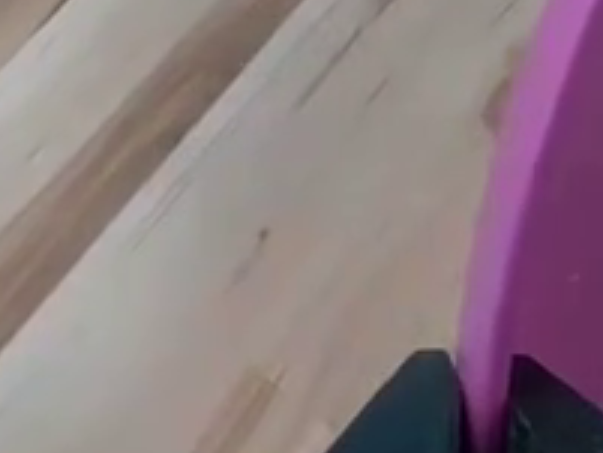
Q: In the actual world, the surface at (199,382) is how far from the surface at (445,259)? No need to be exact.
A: 7 centimeters.
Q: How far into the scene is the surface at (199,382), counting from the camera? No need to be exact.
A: 24 centimeters.
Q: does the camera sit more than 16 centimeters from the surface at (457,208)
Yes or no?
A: Yes.
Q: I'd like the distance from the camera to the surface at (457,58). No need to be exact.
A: 27 centimeters.
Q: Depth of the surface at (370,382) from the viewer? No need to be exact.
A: 25 centimeters.
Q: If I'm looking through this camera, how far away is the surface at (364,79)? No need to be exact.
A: 27 centimeters.
